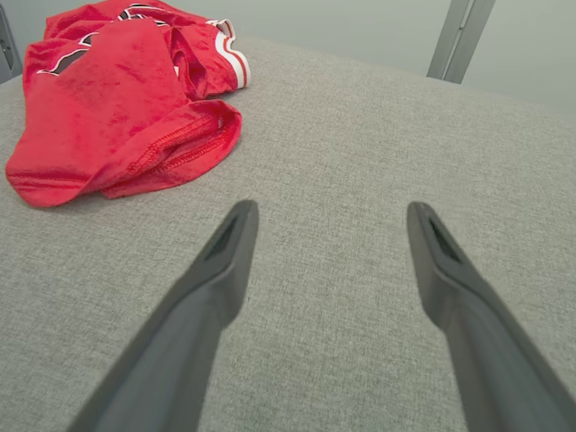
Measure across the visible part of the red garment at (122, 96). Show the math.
Real size ~ 16.7 cm
Opposite edges: (26, 109), (249, 79)
Size in the image = sqrt((249 - 26)**2 + (109 - 79)**2) = 225 px
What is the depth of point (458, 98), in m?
0.406
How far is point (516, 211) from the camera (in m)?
0.261
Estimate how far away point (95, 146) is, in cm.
22.1
